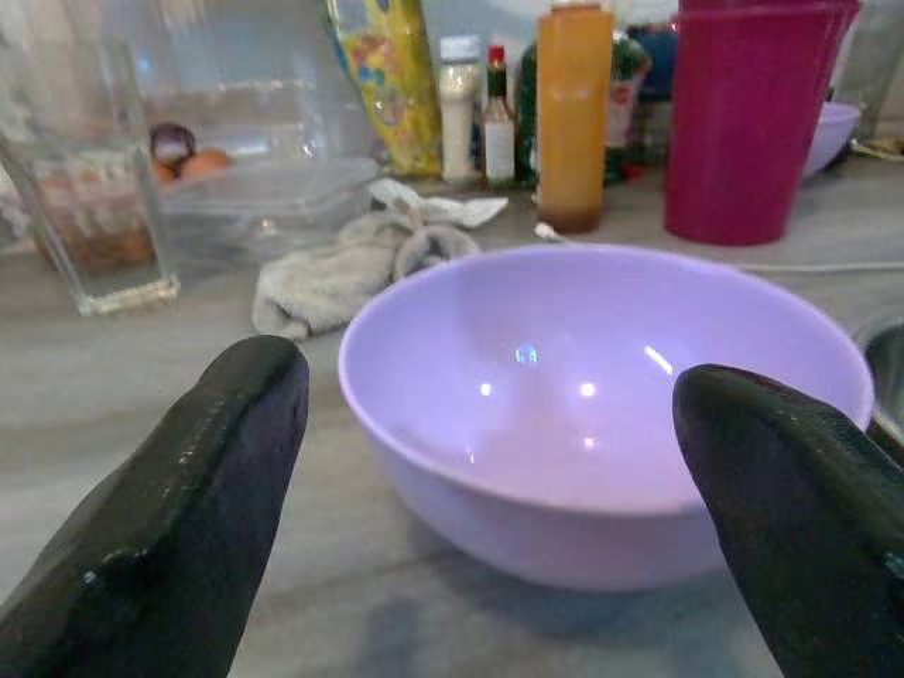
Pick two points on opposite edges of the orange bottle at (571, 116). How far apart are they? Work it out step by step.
True size ≈ 4.8 cm
Opposite edges: (538, 115), (604, 118)
Size in the image = √((604 − 538)² + (118 − 115)²) = 66 px
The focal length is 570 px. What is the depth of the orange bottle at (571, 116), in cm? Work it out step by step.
Depth = focal length × true size ÷ size in the image = 570 × 4.8 ÷ 66 = 41.5 cm
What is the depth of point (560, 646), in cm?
15.0
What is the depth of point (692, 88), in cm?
37.9
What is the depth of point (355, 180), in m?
0.42
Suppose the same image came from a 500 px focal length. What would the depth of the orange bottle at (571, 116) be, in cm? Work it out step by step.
Depth = focal length × true size ÷ size in the image = 500 × 4.8 ÷ 66 = 36.4 cm
